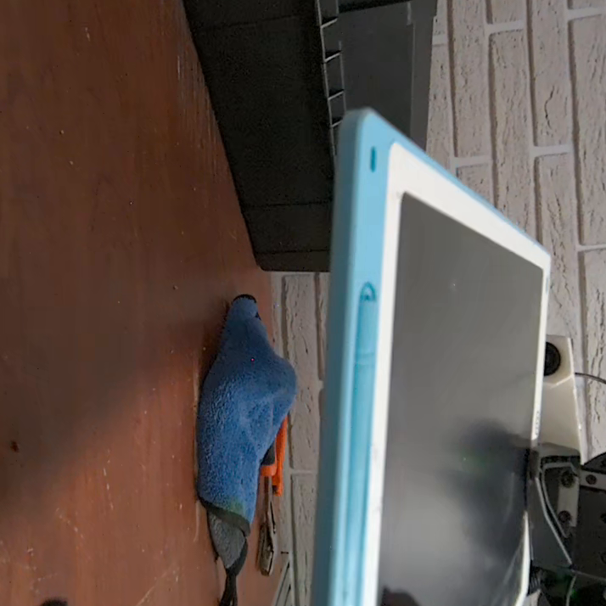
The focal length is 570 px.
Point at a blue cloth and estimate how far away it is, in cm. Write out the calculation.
Position in the image: (247, 394)
Endpoints: (209, 509), (267, 334)
Apparent size = sqrt((267 - 209)^2 + (509 - 334)^2) = 184 px
Physical size ≈ 13.4 cm
Distance from the camera = focal length * physical size / apparent size = 570 * 13.4 / 184 = 41.5 cm
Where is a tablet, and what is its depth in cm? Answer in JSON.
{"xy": [411, 384], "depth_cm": 13.9}
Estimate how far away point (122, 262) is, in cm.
29.8
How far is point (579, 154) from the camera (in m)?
0.695
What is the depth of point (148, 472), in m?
0.319
